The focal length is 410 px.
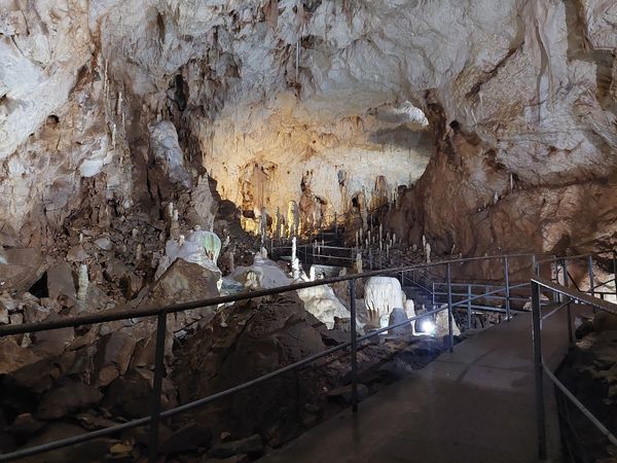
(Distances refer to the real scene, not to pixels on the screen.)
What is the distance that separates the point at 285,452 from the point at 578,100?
11613 mm

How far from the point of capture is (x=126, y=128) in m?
16.0

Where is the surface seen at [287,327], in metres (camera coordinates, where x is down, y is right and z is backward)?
(1.28, -0.28, -5.48)

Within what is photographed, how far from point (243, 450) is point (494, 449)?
5.12ft

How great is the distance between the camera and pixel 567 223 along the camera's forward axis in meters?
13.0

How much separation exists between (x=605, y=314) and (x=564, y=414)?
79.9 inches

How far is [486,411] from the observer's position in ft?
9.75

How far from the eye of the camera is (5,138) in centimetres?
837

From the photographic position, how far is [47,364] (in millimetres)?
4938

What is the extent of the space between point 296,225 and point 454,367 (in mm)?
22712

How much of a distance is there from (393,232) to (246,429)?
18110 mm

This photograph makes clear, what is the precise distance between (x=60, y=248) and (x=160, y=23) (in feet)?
24.6

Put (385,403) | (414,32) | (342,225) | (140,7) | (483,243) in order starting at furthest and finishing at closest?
1. (342,225)
2. (483,243)
3. (414,32)
4. (140,7)
5. (385,403)

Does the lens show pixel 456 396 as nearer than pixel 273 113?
Yes

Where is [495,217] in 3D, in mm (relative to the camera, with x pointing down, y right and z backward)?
(-517, 6946, -15289)

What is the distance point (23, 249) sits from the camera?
11.0 meters

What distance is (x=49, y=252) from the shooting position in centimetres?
1255

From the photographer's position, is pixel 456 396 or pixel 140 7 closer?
pixel 456 396

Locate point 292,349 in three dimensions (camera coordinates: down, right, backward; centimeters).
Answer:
(144, -20, -503)

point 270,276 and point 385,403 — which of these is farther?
point 270,276

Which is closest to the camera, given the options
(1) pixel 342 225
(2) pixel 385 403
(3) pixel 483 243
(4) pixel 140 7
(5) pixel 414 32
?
(2) pixel 385 403

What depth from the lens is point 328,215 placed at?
26.2 metres

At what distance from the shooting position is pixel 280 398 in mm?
4316
